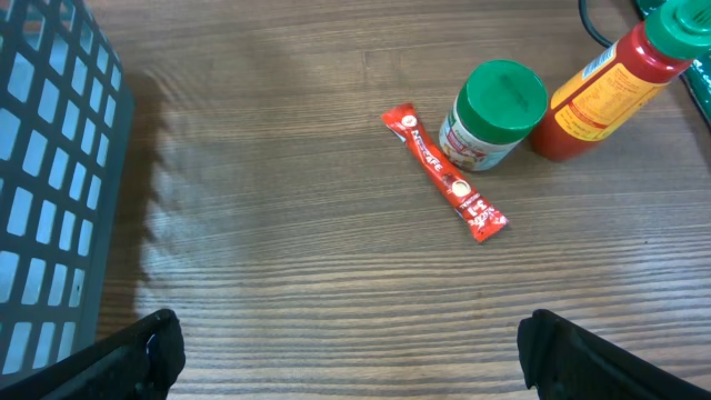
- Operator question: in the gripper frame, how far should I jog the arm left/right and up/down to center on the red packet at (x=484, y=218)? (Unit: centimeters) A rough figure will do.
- Right: 12cm / down: 8cm.
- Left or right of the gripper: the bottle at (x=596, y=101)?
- Right.
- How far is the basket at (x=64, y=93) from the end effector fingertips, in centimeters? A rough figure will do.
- Approx. 27cm.
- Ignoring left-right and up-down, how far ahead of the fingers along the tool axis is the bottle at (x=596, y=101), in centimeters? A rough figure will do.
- Approx. 21cm.
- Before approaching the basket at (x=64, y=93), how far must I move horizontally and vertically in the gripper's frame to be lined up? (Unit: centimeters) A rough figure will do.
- Left: 20cm / up: 3cm.
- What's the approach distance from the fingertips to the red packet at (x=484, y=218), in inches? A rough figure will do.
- Approx. 8in.
